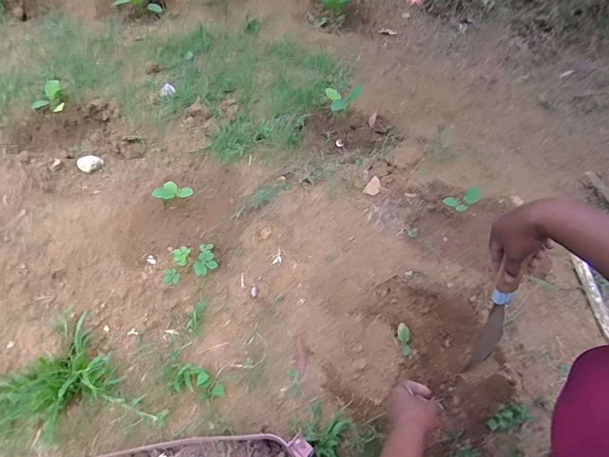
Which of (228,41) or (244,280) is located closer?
(244,280)

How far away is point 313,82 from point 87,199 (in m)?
0.894

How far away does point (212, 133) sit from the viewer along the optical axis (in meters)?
1.218

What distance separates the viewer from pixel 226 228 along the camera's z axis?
2.952 feet

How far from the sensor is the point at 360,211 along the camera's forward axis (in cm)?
94.4

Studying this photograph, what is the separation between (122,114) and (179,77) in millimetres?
275

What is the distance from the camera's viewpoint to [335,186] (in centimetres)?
98.6

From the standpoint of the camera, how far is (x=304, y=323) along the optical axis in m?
0.800

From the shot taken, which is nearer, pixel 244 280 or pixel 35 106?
pixel 244 280

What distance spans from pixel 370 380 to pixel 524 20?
6.816ft

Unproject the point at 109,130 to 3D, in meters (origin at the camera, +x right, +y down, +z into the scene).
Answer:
(-0.613, -0.308, 1.229)

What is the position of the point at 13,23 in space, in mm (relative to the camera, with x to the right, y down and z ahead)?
(-1258, -884, 1688)

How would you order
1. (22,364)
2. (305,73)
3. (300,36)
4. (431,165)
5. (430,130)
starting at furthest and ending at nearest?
(300,36) > (305,73) > (430,130) > (431,165) > (22,364)

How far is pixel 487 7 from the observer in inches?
77.62

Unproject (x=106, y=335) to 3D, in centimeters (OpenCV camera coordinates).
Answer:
(-39.6, 21.3, 78.6)

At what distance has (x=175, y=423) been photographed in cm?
71.0

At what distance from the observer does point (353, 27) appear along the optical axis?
1833 mm

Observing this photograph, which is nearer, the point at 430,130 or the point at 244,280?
the point at 244,280

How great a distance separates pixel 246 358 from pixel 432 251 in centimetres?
45.4

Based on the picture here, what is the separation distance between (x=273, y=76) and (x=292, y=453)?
125.1 cm

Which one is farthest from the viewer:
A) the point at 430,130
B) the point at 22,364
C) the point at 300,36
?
the point at 300,36

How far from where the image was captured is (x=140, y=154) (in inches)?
45.39

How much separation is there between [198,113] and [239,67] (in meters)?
0.320
